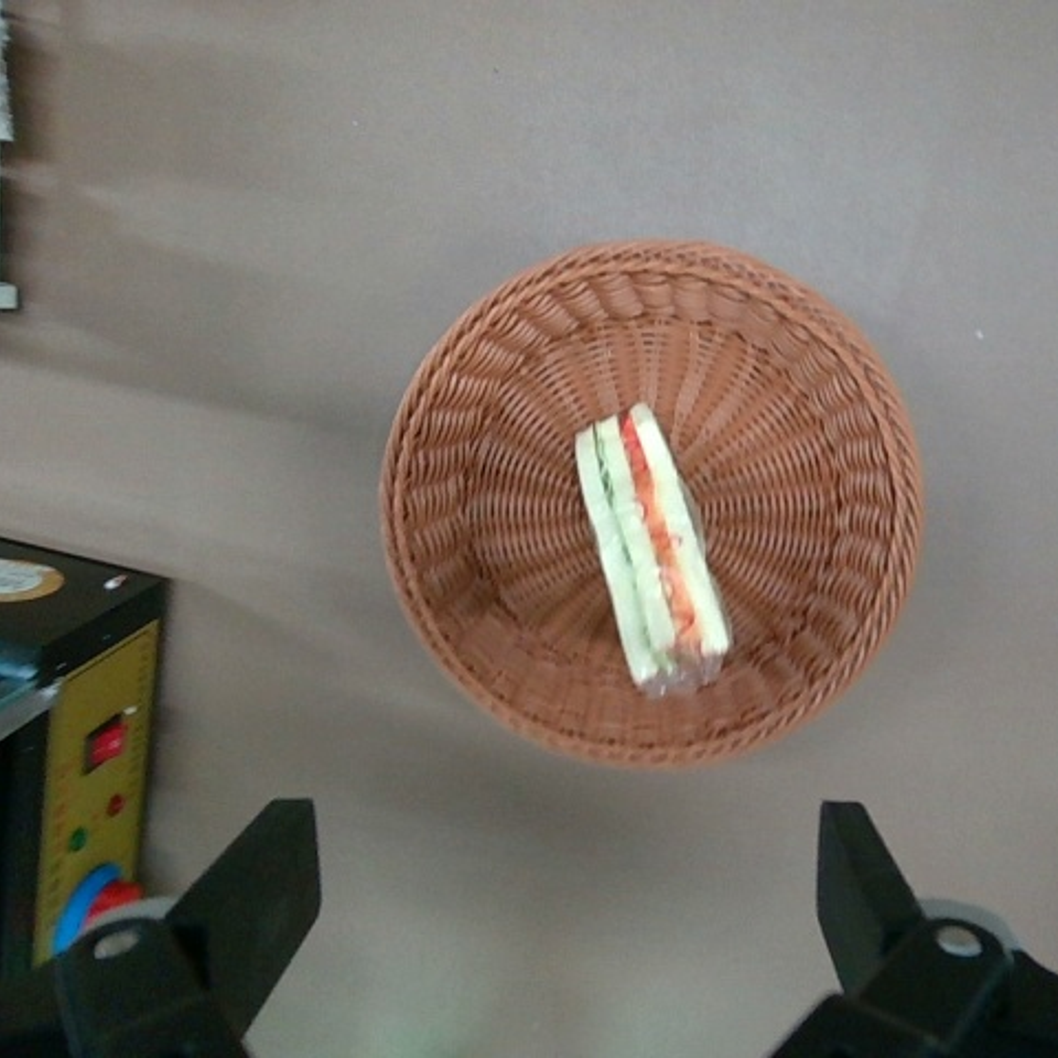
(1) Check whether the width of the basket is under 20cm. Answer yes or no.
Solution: No.
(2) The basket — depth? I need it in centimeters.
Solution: Around 46.1cm.
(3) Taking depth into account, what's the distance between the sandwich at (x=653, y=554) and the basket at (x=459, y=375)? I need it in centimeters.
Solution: Around 14.4cm.
